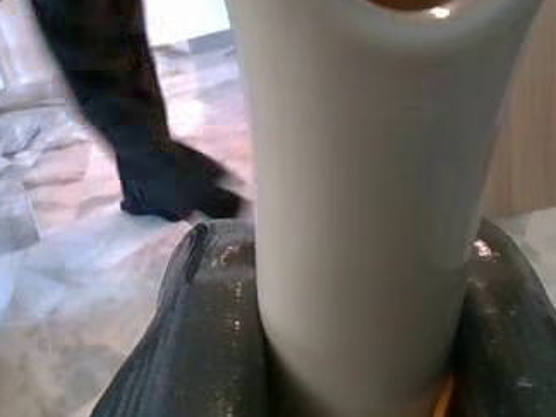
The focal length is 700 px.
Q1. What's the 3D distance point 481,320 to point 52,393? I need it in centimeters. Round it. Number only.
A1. 140

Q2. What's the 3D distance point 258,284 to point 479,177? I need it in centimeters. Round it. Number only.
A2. 2

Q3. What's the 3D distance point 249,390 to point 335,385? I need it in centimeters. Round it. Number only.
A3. 1

